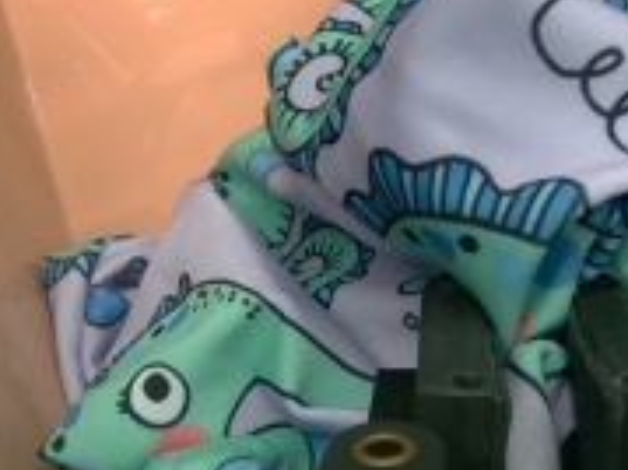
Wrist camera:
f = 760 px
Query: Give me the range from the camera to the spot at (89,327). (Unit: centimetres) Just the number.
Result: 13.4
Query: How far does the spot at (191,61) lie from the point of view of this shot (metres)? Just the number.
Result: 0.191
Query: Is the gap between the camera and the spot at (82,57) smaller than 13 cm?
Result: No
